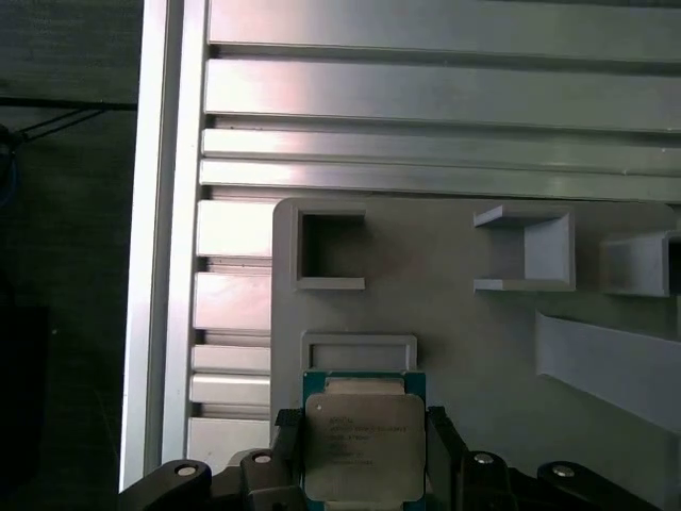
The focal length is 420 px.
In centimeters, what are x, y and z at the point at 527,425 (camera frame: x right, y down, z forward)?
(10.0, 8.8, 22.3)

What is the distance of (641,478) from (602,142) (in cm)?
18.4

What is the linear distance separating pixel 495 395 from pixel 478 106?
0.158 m

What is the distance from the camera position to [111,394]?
1071 millimetres

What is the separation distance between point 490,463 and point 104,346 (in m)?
1.170

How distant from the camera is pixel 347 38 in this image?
0.236 meters

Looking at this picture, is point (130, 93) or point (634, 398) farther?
point (130, 93)

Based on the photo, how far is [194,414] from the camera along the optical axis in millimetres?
233

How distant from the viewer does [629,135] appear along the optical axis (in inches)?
9.27

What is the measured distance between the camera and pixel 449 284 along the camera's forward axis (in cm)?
22.5

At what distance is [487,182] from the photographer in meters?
0.234

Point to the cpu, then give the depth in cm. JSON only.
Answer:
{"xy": [364, 441], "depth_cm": 14.8}

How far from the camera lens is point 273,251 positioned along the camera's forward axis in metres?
0.228

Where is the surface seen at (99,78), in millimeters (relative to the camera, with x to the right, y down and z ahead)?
(-641, -488, 1122)

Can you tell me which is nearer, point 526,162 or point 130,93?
point 526,162

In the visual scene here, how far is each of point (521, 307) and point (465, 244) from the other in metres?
0.045

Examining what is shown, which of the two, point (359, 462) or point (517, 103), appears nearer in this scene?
point (359, 462)

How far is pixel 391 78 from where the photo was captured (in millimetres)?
236
